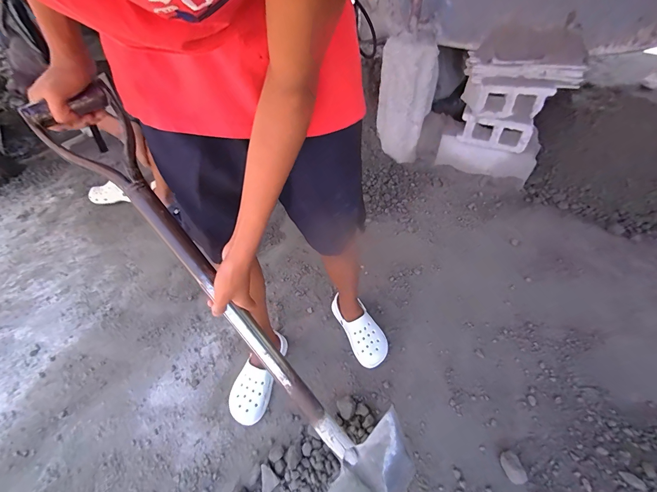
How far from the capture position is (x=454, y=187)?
1448mm

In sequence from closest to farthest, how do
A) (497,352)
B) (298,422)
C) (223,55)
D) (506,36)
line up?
(223,55), (298,422), (497,352), (506,36)

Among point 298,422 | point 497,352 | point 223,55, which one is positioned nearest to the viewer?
point 223,55

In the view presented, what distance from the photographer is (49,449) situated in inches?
31.27

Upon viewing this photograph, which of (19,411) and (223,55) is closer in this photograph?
(223,55)

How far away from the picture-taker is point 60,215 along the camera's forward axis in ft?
4.584

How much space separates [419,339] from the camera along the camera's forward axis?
0.968 meters

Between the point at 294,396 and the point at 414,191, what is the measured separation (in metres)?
1.143

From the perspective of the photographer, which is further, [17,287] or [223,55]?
[17,287]

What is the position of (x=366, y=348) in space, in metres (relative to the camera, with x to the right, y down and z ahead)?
(0.110, 0.296, 0.900)

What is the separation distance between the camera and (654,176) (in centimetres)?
129.7

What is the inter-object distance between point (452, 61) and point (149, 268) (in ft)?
6.122

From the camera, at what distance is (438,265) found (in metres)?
1.144

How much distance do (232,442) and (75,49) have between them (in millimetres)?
858

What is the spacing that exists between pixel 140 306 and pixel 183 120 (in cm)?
89.0

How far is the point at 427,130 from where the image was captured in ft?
4.735

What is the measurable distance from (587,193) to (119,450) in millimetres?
1856

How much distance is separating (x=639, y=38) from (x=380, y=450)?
160.0 cm

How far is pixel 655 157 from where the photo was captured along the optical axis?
136.5 centimetres

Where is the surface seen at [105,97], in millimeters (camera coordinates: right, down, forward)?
(-337, -226, 474)

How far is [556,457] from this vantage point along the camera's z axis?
75.2cm

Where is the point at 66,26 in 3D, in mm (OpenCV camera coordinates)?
(-343, -288, 409)

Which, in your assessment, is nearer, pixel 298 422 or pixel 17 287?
pixel 298 422
